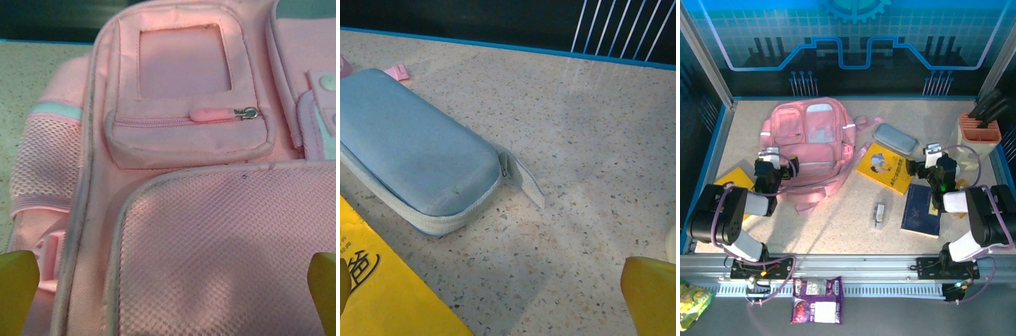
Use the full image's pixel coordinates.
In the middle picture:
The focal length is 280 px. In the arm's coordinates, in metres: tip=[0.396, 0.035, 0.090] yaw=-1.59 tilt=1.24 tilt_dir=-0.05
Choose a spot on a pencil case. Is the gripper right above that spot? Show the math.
Pencil case: pixel (403, 147)
Going straight down, the gripper lands at: (476, 333)
Offset right in the picture: about -0.052 m
Offset up in the picture: about 0.104 m
Picture right, in the arm's axes = (cos(yaw), sin(yaw)) = (cos(-1.59), sin(-1.59)) = (-0.019, -1.000)
Picture up, in the arm's axes = (-sin(yaw), cos(yaw)) = (1.000, -0.019)
Move = offset right * picture right + offset up * picture up = -0.052 * (-0.019, -1.000) + 0.104 * (1.000, -0.019) = (0.105, 0.050) m
Goal = tip + move = (0.396, 0.035) + (0.105, 0.050) = (0.501, 0.085) m
Distance to move = sqrt(0.105^2 + 0.050^2) = 0.116 m
Lined up (within 0.02 m)? 0.116 >= 0.02, so no
